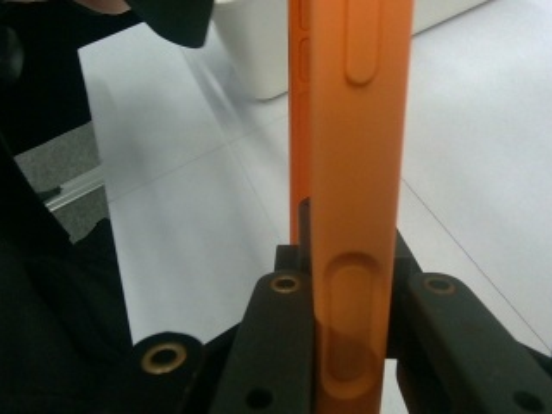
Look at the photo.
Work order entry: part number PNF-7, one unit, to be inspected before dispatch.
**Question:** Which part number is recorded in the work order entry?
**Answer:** The recorded part number is PNF-7.

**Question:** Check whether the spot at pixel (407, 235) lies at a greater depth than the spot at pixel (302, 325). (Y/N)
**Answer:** Y.

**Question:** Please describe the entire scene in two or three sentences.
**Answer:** A black gripper is closed around a tall orange object in the centre of the view. Beneath it is a white tabletop, with part of a white, rounded object standing near the top. Dark shapes and a patch of grey floor are visible on the left.

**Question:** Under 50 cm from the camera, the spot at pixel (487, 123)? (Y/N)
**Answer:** Y.

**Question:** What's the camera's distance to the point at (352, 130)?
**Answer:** 5.5 cm.

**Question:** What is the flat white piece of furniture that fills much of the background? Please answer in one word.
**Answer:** Table

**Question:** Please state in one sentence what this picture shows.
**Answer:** A black gripper holds an upright orange object with rounded recesses above a white table.

